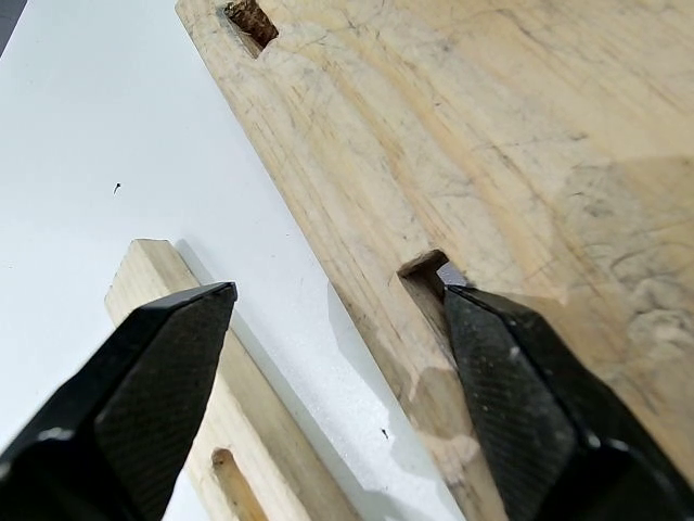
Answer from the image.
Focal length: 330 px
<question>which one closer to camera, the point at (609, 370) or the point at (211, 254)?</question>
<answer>the point at (609, 370)</answer>
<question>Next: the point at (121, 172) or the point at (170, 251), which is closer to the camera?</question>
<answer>the point at (170, 251)</answer>
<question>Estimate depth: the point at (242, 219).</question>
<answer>approx. 15.2 cm</answer>
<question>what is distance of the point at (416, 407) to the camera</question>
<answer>approx. 8.8 cm</answer>
